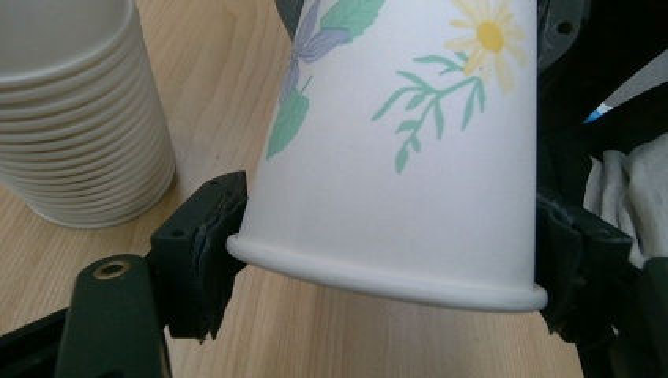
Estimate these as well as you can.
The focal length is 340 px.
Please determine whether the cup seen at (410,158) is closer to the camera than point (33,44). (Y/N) Y.
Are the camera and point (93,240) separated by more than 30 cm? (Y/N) N.
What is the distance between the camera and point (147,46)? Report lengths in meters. 0.234
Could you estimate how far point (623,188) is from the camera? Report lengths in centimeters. 26.0
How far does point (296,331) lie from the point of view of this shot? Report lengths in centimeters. 16.5
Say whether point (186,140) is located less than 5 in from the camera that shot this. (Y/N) N.
